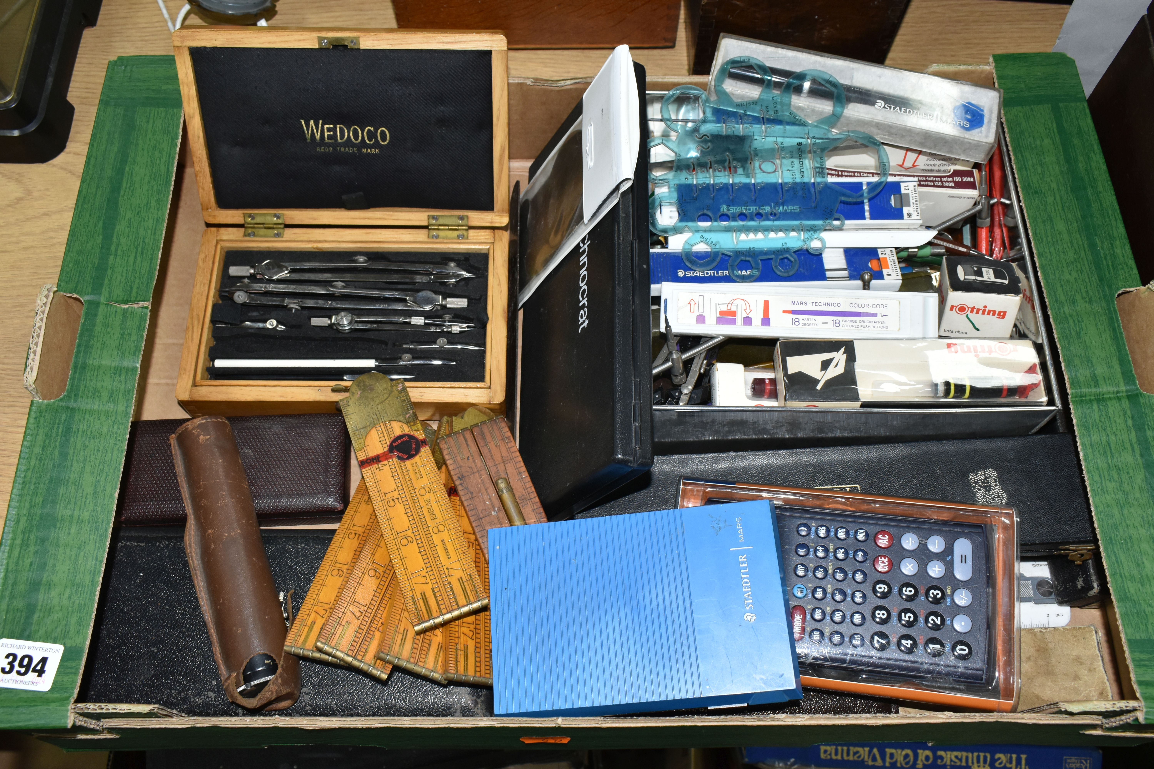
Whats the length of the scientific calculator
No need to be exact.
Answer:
20 centimeters
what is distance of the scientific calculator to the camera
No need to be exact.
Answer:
58 centimeters
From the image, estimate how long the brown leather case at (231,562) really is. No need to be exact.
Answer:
16 centimeters
